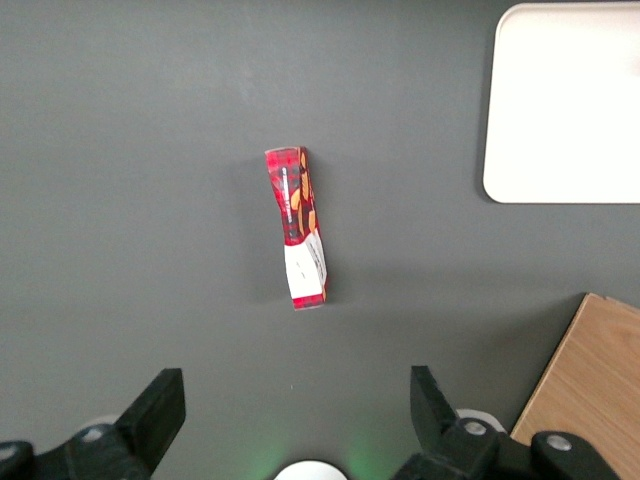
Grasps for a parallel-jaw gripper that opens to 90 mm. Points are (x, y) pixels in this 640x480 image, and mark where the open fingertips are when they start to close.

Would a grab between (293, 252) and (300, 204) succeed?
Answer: No

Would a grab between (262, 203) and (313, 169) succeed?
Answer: No

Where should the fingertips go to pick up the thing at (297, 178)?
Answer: [[272, 232], [321, 224]]

